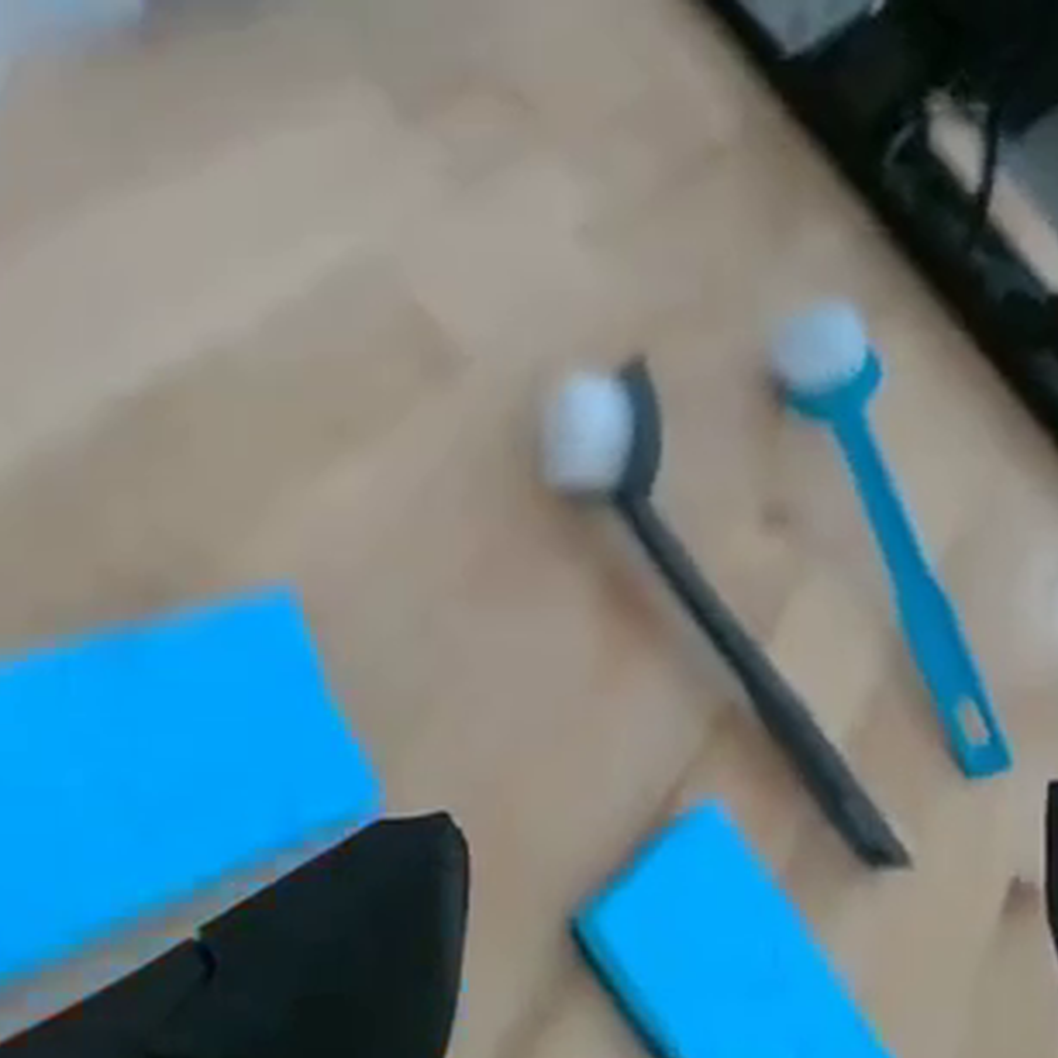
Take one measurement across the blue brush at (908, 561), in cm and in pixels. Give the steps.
Real size: about 19.6 cm
Opposite edges: (803, 314), (998, 770)
Apparent size = sqrt((998 - 803)^2 + (770 - 314)^2) = 496 px
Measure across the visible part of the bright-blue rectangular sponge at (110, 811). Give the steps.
Real size: about 6.0 cm
Opposite edges: (43, 650), (151, 908)
Apparent size = sqrt((151 - 43)^2 + (908 - 650)^2) = 280 px
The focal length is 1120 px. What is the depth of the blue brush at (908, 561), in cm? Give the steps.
Depth = focal length * real size / apparent size = 1120 * 19.6 / 496 = 44.3 cm
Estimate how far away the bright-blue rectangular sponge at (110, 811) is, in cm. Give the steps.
Depth = focal length * real size / apparent size = 1120 * 6.0 / 280 = 24.0 cm
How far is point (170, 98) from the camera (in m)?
0.33
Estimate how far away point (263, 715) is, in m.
0.27
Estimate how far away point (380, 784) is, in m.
0.29
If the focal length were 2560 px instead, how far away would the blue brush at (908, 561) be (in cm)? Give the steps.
Depth = focal length * real size / apparent size = 2560 * 19.6 / 496 = 101.2 cm
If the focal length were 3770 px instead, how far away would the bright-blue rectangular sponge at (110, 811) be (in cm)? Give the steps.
Depth = focal length * real size / apparent size = 3770 * 6.0 / 280 = 80.8 cm
